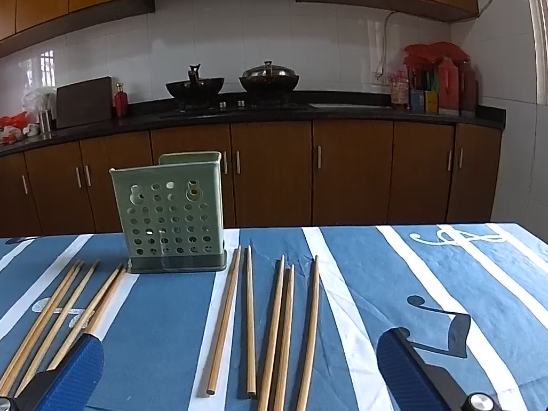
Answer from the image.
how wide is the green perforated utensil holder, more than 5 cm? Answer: yes
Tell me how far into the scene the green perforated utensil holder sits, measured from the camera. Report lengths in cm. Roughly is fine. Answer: about 39 cm
